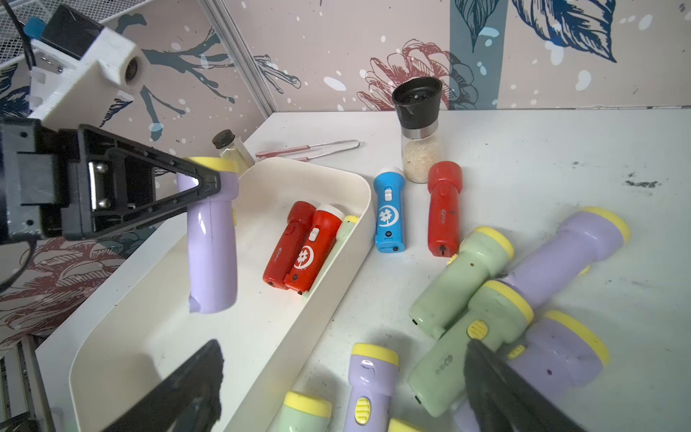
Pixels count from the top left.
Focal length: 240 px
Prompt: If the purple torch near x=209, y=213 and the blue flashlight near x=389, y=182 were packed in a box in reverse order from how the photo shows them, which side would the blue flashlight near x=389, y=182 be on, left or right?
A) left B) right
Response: A) left

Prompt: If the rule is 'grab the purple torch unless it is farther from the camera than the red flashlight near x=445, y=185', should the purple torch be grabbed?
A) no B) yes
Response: B) yes

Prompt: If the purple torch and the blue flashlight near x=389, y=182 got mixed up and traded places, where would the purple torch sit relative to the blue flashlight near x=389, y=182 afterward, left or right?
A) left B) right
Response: B) right

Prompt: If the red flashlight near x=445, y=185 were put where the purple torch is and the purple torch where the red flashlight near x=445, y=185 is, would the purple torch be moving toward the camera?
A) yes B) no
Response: B) no

